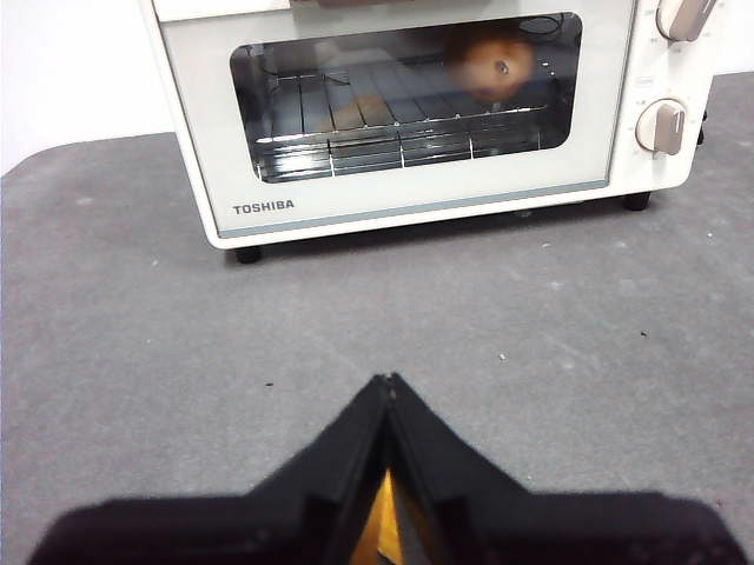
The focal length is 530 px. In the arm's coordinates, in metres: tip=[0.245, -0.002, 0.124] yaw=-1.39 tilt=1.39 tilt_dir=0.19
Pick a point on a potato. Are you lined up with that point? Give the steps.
Potato: pixel (495, 65)
Going straight down, the gripper lands: below the picture
Gap right in the picture ≈ 0.073 m
Gap up in the picture ≈ 0.281 m
Picture right, in the arm's axes = (cos(yaw), sin(yaw)) = (cos(-1.39), sin(-1.39)) = (0.180, -0.984)
Picture up, in the arm's axes = (-sin(yaw), cos(yaw)) = (0.984, 0.180)
Move = gap right * picture right + gap up * picture up = 0.073 * (0.180, -0.984) + 0.281 * (0.984, 0.180) = (0.290, -0.021) m
Goal = tip + move = (0.245, -0.002) + (0.290, -0.021) = (0.535, -0.023) m
Distance to move = sqrt(0.290^2 + (-0.021)^2) = 0.291 m
Lined up (within 0.02 m)? 0.291 >= 0.02, so no
